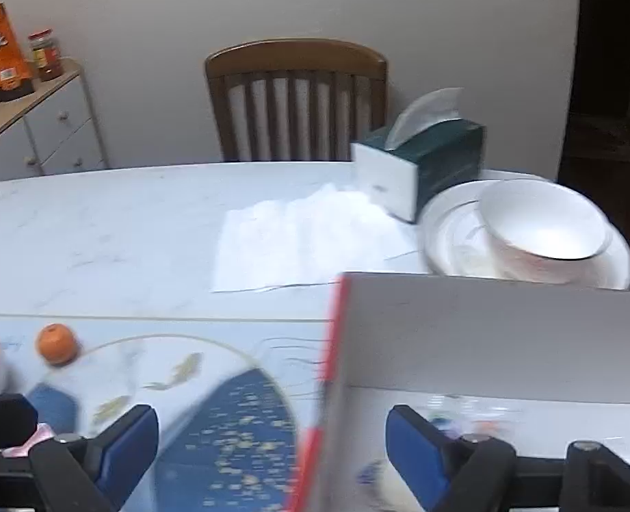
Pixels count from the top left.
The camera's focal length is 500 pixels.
farther item, the surface at (x=414, y=395) vs the surface at (x=14, y=130):
the surface at (x=14, y=130)
sensor-to-surface at (x=520, y=474) distance:
84 mm
the surface at (x=555, y=111) z distance from camera:
1219 mm
closest to lens, the surface at (x=148, y=421) or the surface at (x=552, y=226):
the surface at (x=148, y=421)
